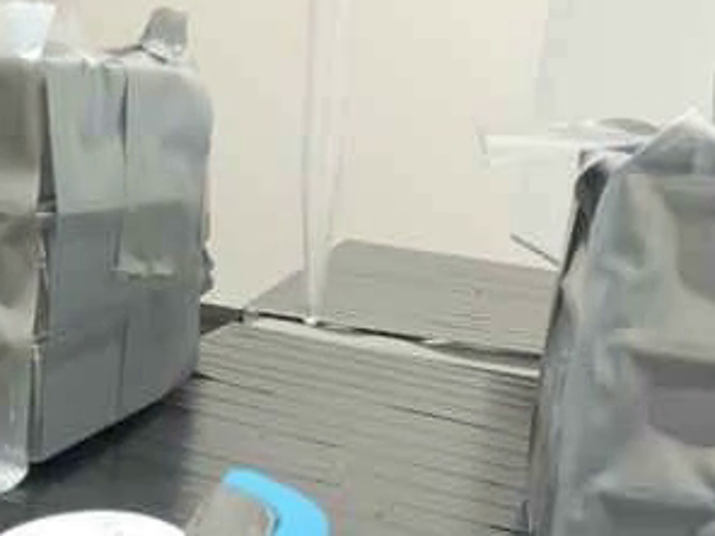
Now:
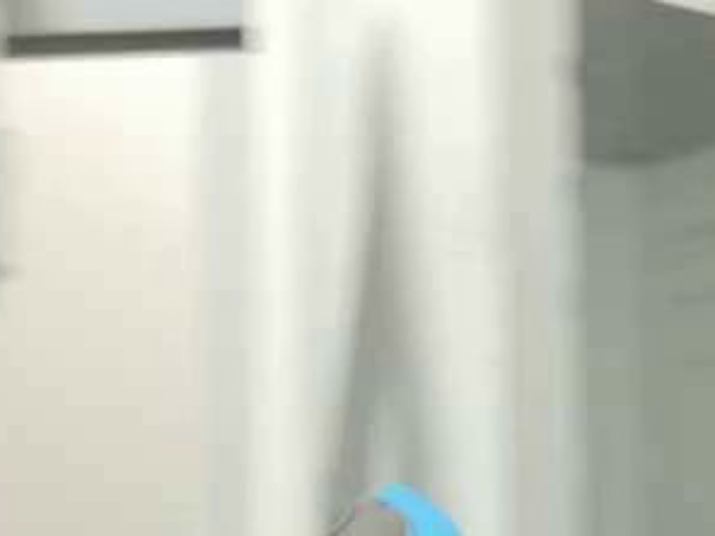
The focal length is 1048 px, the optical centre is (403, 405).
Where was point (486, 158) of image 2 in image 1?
out of view
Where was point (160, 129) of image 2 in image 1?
out of view
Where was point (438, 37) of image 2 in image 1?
out of view
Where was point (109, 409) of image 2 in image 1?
out of view
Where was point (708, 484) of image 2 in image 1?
out of view
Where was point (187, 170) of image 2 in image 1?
out of view
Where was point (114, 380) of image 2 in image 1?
out of view
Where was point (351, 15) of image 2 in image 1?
out of view
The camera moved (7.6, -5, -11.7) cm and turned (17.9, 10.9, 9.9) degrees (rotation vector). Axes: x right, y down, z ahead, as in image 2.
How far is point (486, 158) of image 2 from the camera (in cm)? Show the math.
Same point in image 1: out of view, so can't triangulate
Estimated depth: about 37.9 cm
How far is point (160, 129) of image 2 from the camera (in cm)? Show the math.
Same point in image 1: out of view, so can't triangulate
Estimated depth: about 117.4 cm
